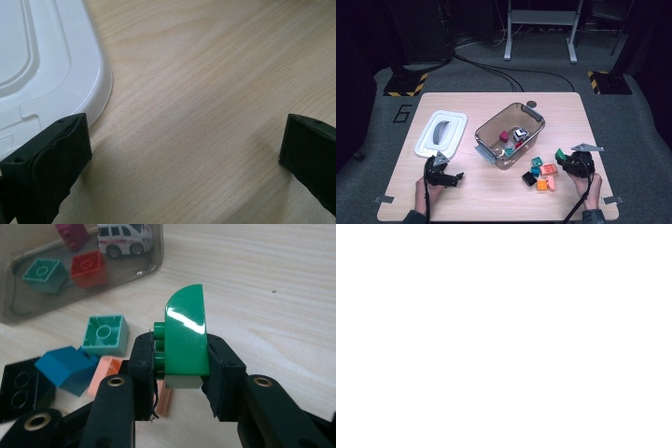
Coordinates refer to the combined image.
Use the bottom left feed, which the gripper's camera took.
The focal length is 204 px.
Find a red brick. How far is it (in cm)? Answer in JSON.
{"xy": [88, 268], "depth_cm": 19.1}
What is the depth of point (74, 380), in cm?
15.4
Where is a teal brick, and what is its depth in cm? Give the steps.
Pixel: (46, 274)
Opposite edges: (32, 263), (61, 286)
Size in pixels = √((61 − 32)² + (286 − 263)²) = 37 px
Physical size ≈ 3.1 cm
Depth = focal length × physical size / size in pixels = 204 × 3.1 / 37 = 17.1 cm
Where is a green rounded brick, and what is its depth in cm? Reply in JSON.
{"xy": [187, 338], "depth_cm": 9.2}
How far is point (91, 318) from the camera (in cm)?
18.1
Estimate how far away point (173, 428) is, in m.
0.148
